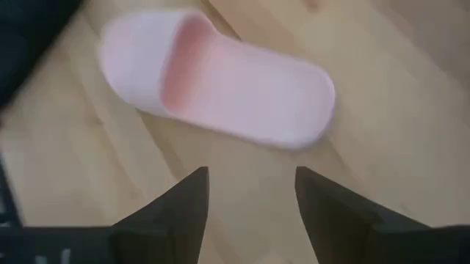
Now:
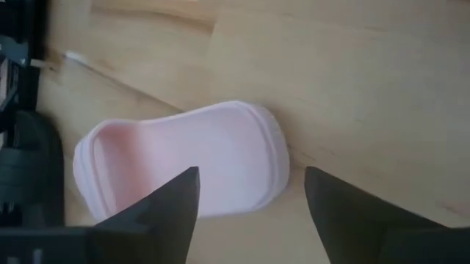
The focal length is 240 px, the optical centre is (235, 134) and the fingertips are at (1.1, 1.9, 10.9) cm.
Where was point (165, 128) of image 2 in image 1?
[238, 52]
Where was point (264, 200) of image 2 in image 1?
[299, 143]
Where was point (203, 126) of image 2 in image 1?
[275, 68]
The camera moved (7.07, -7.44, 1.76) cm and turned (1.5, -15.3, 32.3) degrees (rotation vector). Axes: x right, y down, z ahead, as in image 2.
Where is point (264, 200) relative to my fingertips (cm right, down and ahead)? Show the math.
Match in image 1: (299, 143)
Lens distortion: small
With the camera's turn undone = (299, 143) rotated by (-1.5, 15.3, -32.3) degrees = (367, 92)
Shift in y = 92 - 200 = -108 px
Pixels from centre = 92 - 134 = -42 px
Depth = (focal length × move down - pixels from centre × move ahead) / shift = (240 × (-7.44) - (-42) × 1.76) / (-108) = (-1785.6 - (-73.92)) / (-108) = -1711.68 / (-108) = 15.8 cm
Right of the camera = (x - centre x) × depth / focal length = (264 - 235) × 15.8 / 240 = 1.9 cm
Down from the camera = (y - centre y) × depth / focal length = (200 - 134) × 15.8 / 240 = 4.3 cm
Offset = (right, down, depth) - fingertips = (1.9, 4.3, 15.8) - (1.1, 1.9, 10.9) = (0.8, 2.4, 4.9) cm
If I closed now, would that point be between the fingertips? no
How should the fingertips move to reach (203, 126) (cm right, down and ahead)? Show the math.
Match in image 1: (275, 68)
Lens distortion: small
With the camera's turn undone = (275, 68) rotated by (-1.5, 15.3, -32.3) degrees = (298, 41)
Shift in x = 298 - 203 = 95 px
Pixels from centre = 298 - 235 = 63 px
Depth = (focal length × move right - pixels from centre × move ahead) / shift = (240 × 7.07 - 63 × 1.76) / 95 = (1696.8 - 110.88) / 95 = 1585.92 / 95 = 16.7 cm
Right of the camera = (x - centre x) × depth / focal length = (203 - 235) × 16.7 / 240 = -2.2 cm
Down from the camera = (y - centre y) × depth / focal length = (126 - 134) × 16.7 / 240 = -0.6 cm
Offset = (right, down, depth) - fingertips = (-2.2, -0.6, 16.7) - (1.1, 1.9, 10.9) = (-3.3, -2.5, 5.8) cm
If I closed now, would that point be between the fingertips? no
